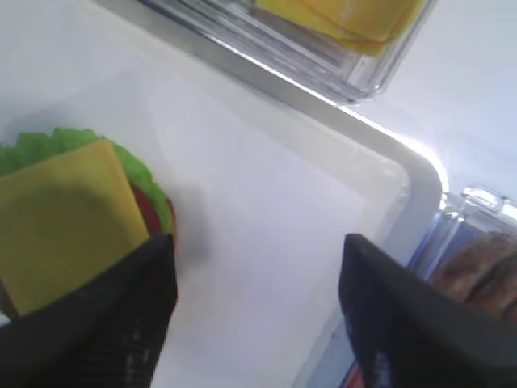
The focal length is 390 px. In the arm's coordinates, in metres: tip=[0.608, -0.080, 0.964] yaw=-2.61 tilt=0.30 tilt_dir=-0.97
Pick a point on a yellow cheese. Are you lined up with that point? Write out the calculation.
Yellow cheese: pixel (70, 217)
Going straight down, the gripper lands at: (262, 205)
Gap right in the picture ≈ -0.096 m
Gap up in the picture ≈ 0.000 m
Picture right, in the arm's axes = (cos(yaw), sin(yaw)) = (cos(-2.61), sin(-2.61)) = (-0.862, -0.507)
Picture up, in the arm's axes = (-sin(yaw), cos(yaw)) = (0.507, -0.862)
Move = gap right · picture right + gap up · picture up = -0.096 · (-0.862, -0.507) + 0.000 · (0.507, -0.862) = (0.083, 0.049) m
New position = tip + move = (0.608, -0.080) + (0.083, 0.049) = (0.691, -0.031) m
Distance to move = √(0.083² + 0.049²) = 0.096 m
Lined up (within 0.02 m)? 0.096 ≥ 0.02, so no
